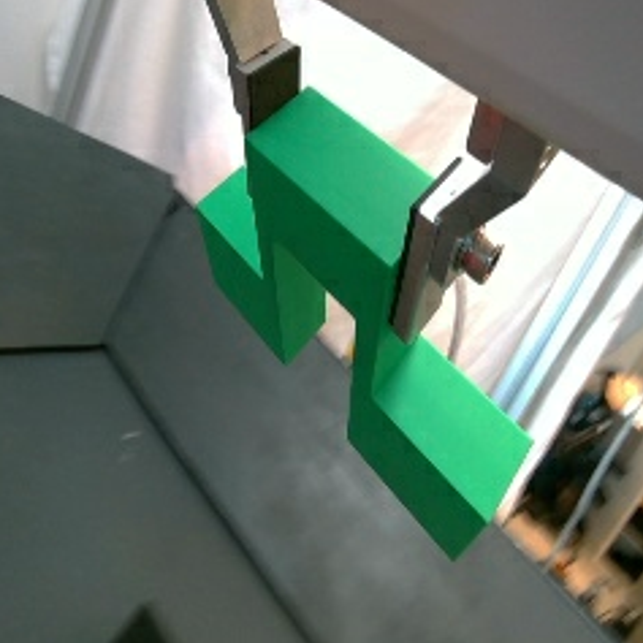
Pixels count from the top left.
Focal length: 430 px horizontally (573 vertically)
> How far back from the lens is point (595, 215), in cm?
47.8 centimetres.
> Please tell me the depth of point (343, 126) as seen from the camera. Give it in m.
0.134 metres.
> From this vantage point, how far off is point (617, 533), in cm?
248.6 centimetres.
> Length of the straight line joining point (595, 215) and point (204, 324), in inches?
18.6 inches.
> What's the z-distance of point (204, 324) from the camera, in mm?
554 millimetres.
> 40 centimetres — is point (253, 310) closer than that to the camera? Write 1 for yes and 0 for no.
1
